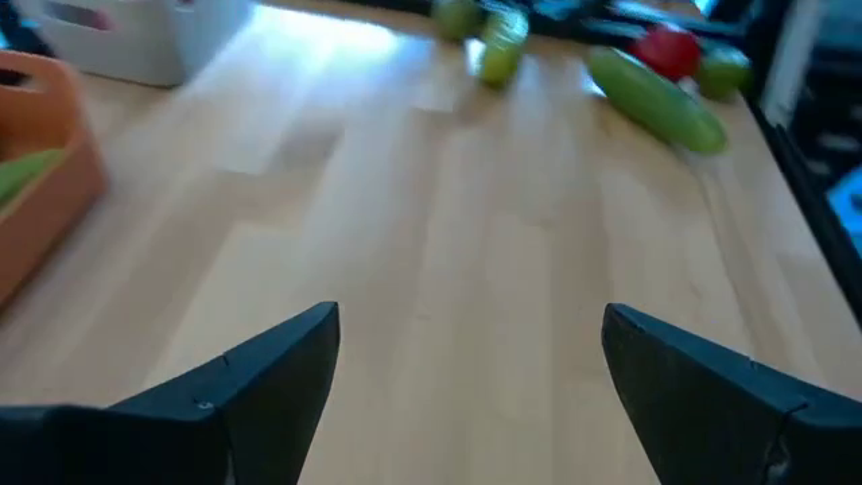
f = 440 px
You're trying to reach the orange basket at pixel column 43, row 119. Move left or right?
left
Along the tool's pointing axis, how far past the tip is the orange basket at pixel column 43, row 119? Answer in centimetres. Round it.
24 centimetres
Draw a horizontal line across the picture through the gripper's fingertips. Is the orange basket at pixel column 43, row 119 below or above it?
above
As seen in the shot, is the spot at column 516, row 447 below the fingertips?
yes
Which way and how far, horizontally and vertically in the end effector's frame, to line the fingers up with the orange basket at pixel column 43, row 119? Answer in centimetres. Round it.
left by 30 centimetres, up by 4 centimetres
